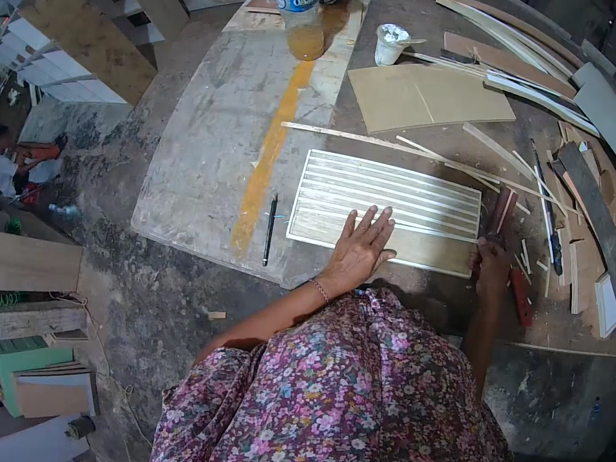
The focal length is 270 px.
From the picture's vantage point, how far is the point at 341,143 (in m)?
0.483

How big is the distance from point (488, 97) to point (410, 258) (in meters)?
0.433

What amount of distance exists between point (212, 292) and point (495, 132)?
145.6cm

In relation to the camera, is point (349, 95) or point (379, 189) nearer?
point (379, 189)

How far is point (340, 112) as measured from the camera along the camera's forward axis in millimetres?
500

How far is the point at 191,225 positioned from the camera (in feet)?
1.823

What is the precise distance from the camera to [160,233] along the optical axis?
22.32 inches

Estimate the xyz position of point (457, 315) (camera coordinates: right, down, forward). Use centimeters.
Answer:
(26.8, 15.1, 41.1)

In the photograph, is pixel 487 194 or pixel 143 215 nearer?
pixel 487 194

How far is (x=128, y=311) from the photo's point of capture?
1.509 meters

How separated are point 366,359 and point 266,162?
44.0 centimetres

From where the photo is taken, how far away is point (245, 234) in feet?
1.765

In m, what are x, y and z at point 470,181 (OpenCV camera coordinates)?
(0.313, -0.100, 0.446)

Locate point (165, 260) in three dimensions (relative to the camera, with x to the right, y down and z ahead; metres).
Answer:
(-0.877, 0.175, 1.482)

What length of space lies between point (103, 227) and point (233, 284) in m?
1.227

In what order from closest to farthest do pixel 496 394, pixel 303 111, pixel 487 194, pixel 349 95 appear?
pixel 487 194 < pixel 349 95 < pixel 303 111 < pixel 496 394

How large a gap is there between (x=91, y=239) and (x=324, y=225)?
7.070 ft

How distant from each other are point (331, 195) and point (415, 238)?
16.6cm

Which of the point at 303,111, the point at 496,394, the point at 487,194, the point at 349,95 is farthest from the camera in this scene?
the point at 496,394

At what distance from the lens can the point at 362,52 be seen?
1.693 ft

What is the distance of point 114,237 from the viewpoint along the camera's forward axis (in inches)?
62.73

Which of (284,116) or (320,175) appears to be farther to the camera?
(284,116)

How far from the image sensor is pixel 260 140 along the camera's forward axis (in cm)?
56.6
